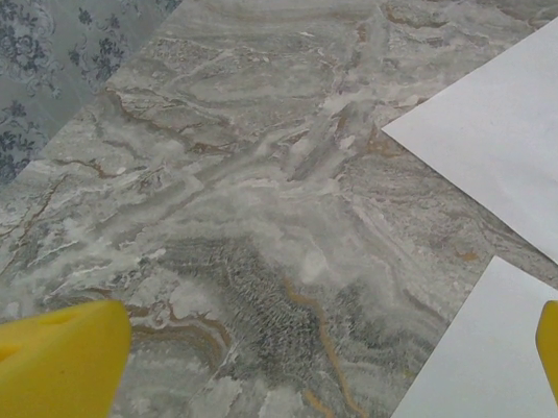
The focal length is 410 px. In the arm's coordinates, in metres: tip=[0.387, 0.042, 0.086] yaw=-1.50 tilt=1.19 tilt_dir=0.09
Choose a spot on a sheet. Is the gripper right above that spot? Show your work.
Sheet: at (542, 133)
Spot straight below the gripper: (345, 400)
Gap right in the picture ≈ 0.109 m
Gap up in the picture ≈ 0.124 m
Picture right, in the arm's axes = (cos(yaw), sin(yaw)) = (cos(-1.50), sin(-1.50)) = (0.071, -0.997)
Picture up, in the arm's axes = (-sin(yaw), cos(yaw)) = (0.997, 0.071)
Move = gap right × picture right + gap up × picture up = 0.109 × (0.071, -0.997) + 0.124 × (0.997, 0.071) = (0.131, -0.100) m
Target = tip + move = (0.387, 0.042) + (0.131, -0.100) = (0.518, -0.058) m
Distance to move = √(0.131² + (-0.100)²) = 0.165 m
Lined up (within 0.02 m)? 0.165 ≥ 0.02, so no
